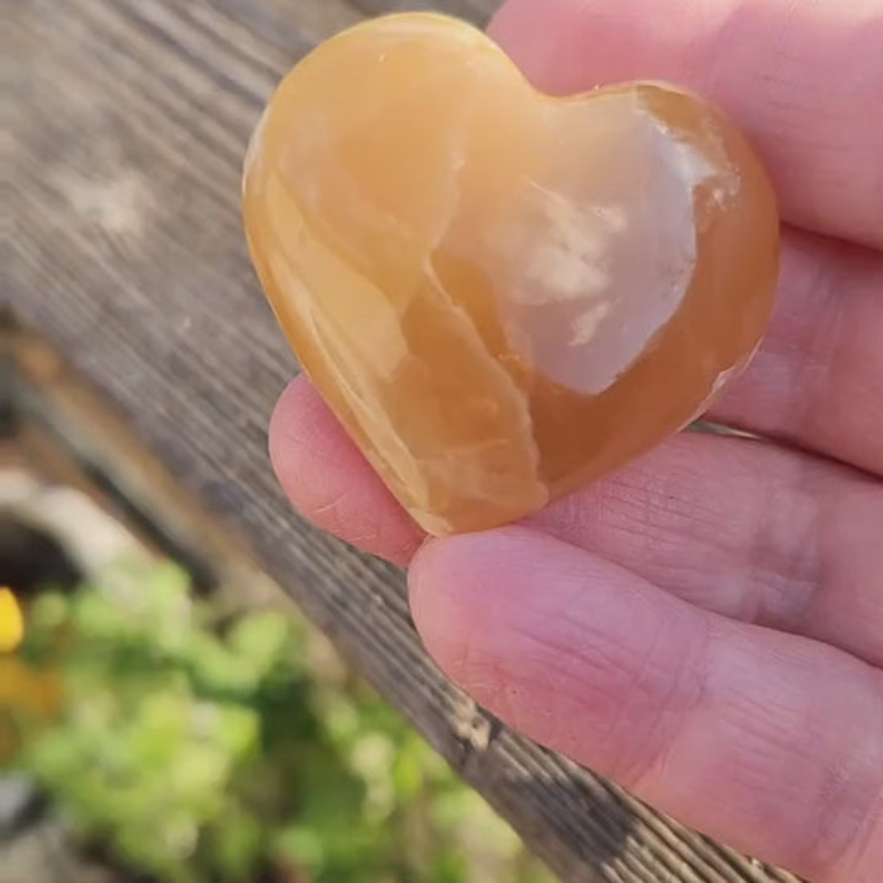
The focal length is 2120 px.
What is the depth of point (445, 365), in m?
0.186
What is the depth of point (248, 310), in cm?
25.2
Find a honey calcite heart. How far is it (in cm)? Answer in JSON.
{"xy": [504, 264], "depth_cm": 18.5}
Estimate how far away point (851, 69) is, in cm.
20.2
